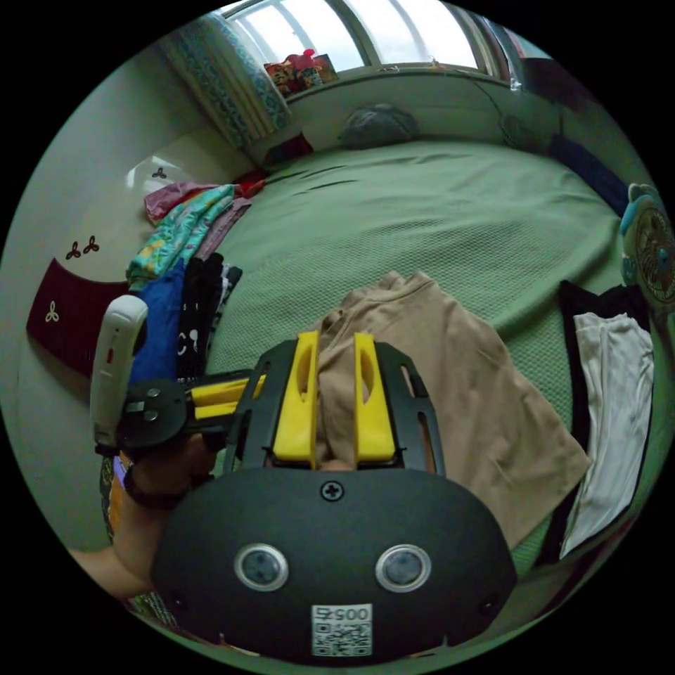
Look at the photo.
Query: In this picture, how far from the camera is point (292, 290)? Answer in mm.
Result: Approx. 355mm.
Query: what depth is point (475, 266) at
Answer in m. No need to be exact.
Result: Approx. 0.26m.
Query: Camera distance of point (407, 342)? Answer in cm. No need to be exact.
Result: Approx. 24cm.
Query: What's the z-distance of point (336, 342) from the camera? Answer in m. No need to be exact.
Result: Approx. 0.27m.
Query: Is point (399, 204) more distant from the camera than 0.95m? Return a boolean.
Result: False
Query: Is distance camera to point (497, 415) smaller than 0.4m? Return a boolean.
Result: True
